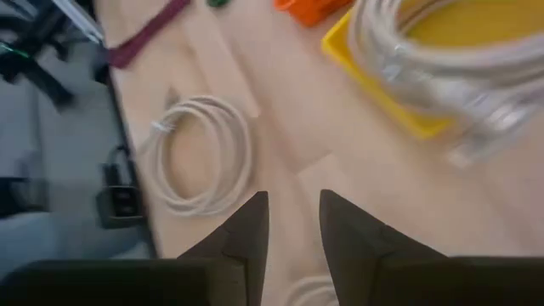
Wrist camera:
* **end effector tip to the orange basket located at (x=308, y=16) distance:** 9 in.
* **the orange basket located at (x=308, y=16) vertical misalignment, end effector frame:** 4 in up.
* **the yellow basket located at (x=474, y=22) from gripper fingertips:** 9 in.
